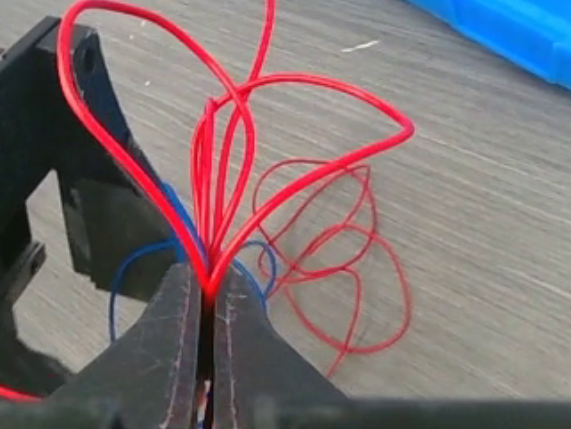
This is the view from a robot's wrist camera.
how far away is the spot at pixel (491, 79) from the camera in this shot about 413 millimetres
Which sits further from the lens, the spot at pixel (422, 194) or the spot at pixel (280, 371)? the spot at pixel (422, 194)
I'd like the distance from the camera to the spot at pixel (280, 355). about 97 millimetres
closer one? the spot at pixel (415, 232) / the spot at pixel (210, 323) the spot at pixel (210, 323)
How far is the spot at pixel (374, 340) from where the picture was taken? about 363 millimetres
